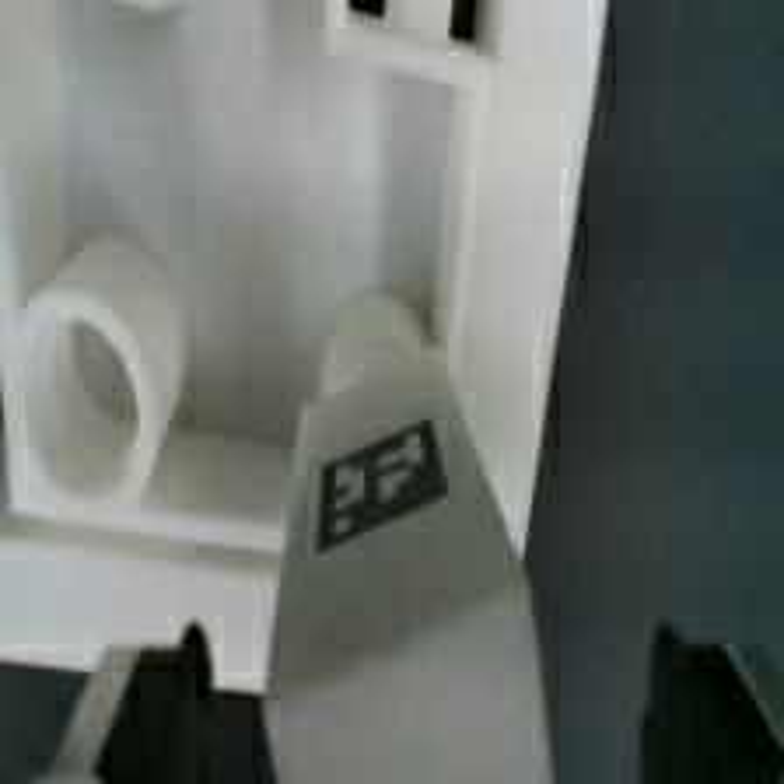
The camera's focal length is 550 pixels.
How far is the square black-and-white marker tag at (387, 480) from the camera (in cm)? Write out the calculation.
Real span: about 2.4 cm
Endpoints: (310, 515), (441, 457)
Span in the image = sqrt((441 - 310)^2 + (515 - 457)^2) = 143 px
Depth = focal length * real span / span in the image = 550 * 2.4 / 143 = 9.2 cm
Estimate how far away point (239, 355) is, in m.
0.155
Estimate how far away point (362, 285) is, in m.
0.154
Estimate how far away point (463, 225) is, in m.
0.125
